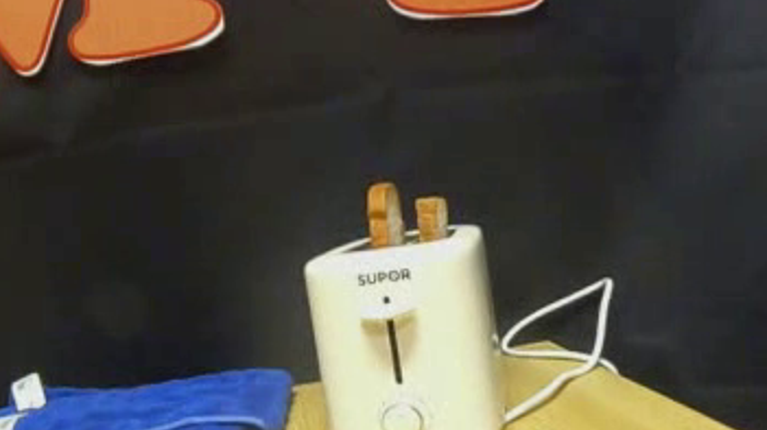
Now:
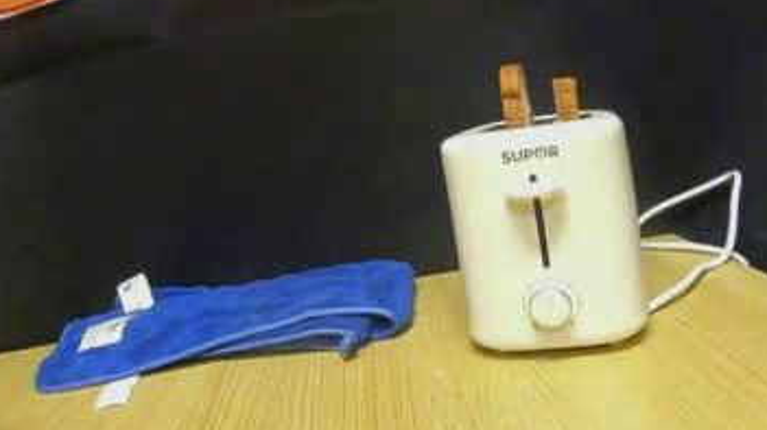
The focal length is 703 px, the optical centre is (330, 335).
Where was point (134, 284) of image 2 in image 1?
[27, 383]
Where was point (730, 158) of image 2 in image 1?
[605, 263]
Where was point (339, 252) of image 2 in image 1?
[221, 360]
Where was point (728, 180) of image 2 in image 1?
[600, 287]
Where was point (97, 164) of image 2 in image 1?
out of view
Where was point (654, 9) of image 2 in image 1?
[532, 120]
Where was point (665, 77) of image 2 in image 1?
[541, 186]
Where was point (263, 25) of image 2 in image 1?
[155, 134]
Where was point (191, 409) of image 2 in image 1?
out of view
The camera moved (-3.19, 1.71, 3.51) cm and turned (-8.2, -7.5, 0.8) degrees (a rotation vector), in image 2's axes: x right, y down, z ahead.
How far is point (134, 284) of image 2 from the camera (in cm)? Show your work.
Same point in image 1: (27, 383)
Lens distortion: too large to triangulate
Estimated depth ≈ 80.9 cm
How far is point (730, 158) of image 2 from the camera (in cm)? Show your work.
Same point in image 1: (605, 263)
Lens distortion: too large to triangulate
Estimated depth ≈ 67.2 cm
